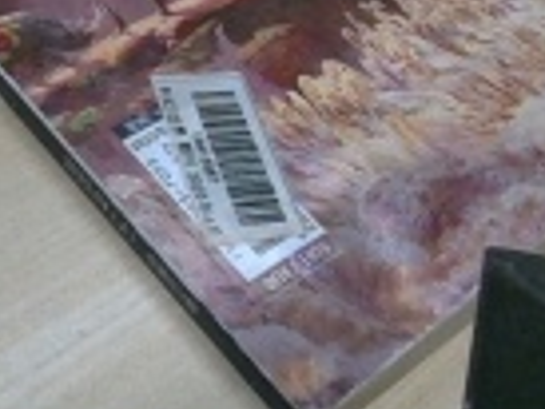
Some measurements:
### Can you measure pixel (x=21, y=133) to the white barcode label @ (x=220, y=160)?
4 cm.

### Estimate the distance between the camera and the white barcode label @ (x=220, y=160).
17 cm.

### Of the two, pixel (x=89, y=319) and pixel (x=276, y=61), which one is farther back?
Pixel (x=276, y=61).

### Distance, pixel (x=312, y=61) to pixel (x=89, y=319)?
8 cm.

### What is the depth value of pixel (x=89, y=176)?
16 cm.

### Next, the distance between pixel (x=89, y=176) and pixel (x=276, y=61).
5 cm.

